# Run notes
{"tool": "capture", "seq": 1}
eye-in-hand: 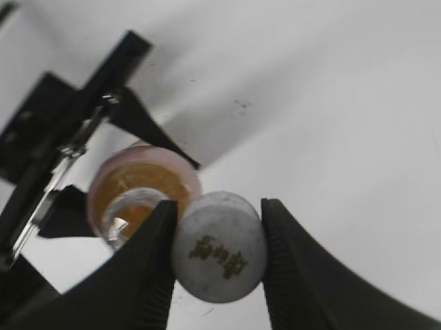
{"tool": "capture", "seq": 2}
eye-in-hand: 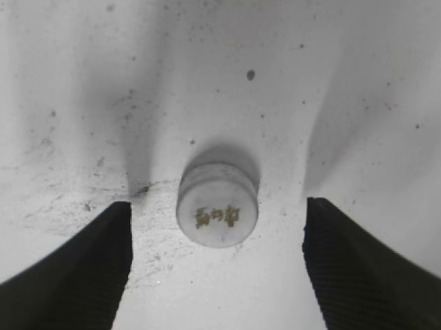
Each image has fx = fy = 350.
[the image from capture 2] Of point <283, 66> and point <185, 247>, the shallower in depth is point <283, 66>.
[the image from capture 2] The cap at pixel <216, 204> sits 12.1 centimeters from the camera.
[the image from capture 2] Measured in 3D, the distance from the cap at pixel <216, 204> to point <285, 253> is 4.4 centimeters.
